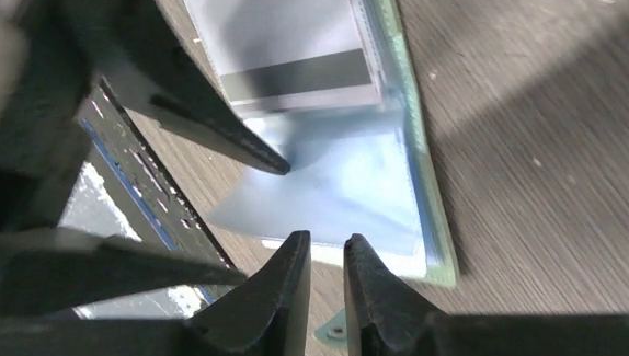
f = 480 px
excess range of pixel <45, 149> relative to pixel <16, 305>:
29 mm
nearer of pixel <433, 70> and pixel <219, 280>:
pixel <433, 70>
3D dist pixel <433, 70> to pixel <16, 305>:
138 mm
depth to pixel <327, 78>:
185 mm
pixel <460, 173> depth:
171 mm
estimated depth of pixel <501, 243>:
173 mm
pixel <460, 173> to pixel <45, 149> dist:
137 mm
